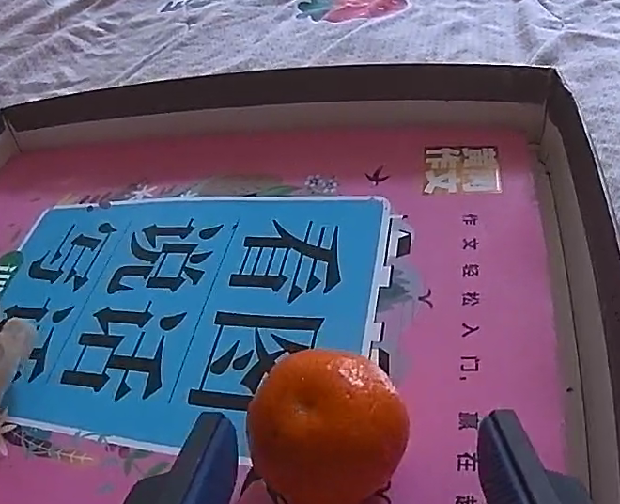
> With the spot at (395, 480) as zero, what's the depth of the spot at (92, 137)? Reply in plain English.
The camera's distance to the spot at (92, 137) is greater than its distance to the spot at (395, 480) by 0.157 m.
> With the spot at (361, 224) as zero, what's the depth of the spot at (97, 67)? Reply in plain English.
The camera's distance to the spot at (97, 67) is greater than its distance to the spot at (361, 224) by 0.161 m.
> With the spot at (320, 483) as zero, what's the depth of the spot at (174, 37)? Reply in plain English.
The camera's distance to the spot at (174, 37) is greater than its distance to the spot at (320, 483) by 0.263 m.
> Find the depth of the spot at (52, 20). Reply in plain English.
The spot at (52, 20) is at a depth of 0.450 m.
